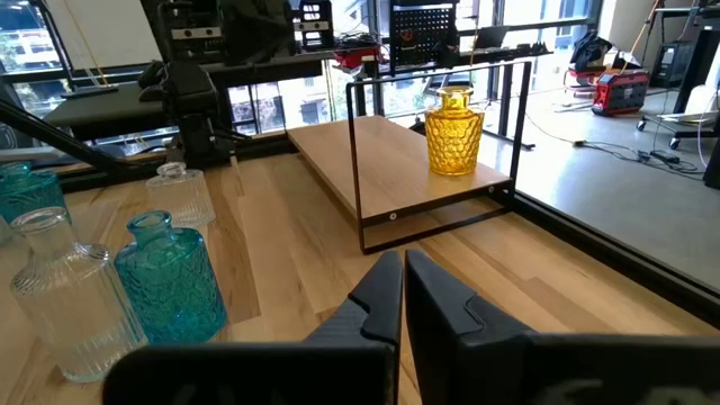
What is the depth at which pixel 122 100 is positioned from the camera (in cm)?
106.5

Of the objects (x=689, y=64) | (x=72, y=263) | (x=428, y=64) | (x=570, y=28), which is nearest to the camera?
(x=72, y=263)

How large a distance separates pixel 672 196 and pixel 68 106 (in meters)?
3.00

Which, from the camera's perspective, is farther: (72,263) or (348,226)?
(348,226)

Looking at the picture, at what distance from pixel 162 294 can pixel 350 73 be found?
2616mm

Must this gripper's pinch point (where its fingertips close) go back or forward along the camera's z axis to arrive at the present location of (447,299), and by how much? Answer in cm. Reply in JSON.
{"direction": "back", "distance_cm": 3.7}

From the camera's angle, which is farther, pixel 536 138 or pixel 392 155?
pixel 536 138

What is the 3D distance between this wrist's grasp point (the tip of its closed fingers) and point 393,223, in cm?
34.2

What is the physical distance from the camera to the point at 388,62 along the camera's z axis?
98.19 inches

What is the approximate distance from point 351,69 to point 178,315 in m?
2.58

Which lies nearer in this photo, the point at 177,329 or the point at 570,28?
the point at 177,329

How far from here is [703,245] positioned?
5.783 ft

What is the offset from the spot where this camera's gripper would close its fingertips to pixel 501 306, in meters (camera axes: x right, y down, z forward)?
(0.105, 0.071, 0.206)

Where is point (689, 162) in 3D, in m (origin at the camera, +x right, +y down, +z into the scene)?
(2.343, -0.298, 2.627)

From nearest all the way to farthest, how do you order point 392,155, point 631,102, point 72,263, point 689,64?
point 72,263, point 392,155, point 689,64, point 631,102

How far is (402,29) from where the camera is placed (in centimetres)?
227.8

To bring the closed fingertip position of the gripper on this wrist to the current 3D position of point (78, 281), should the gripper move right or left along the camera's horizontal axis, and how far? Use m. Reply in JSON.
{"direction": "left", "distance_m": 0.206}

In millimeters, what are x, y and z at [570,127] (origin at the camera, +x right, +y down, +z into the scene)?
(1963, -732, 3496)

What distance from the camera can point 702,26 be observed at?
9.110ft

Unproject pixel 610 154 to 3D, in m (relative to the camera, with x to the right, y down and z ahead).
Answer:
(1.931, -0.388, 2.875)

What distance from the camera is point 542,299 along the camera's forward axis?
1.044 feet

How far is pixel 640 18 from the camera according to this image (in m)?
4.44

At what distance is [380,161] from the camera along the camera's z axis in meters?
0.53

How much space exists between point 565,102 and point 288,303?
185.64 inches

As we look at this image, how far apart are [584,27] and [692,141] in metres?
2.36

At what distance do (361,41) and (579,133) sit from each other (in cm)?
218.4

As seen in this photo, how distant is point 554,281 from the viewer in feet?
1.11
